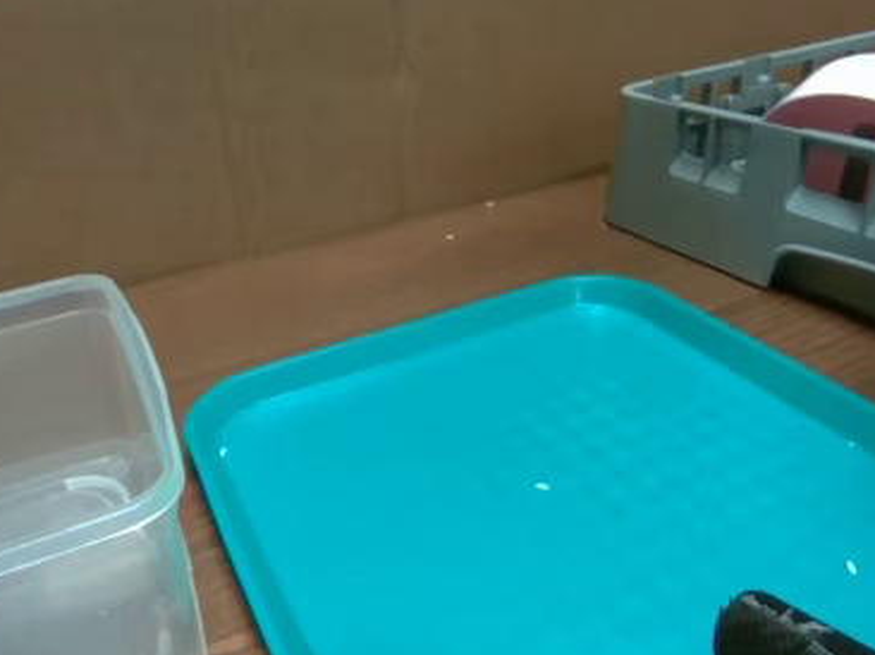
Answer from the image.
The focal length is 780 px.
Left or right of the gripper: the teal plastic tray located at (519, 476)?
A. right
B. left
A
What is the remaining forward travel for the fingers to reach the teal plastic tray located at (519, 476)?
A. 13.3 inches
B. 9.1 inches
B
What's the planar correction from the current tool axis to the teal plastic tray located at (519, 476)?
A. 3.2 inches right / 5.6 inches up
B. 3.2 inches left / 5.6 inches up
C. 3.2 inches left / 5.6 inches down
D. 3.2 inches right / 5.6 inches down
D
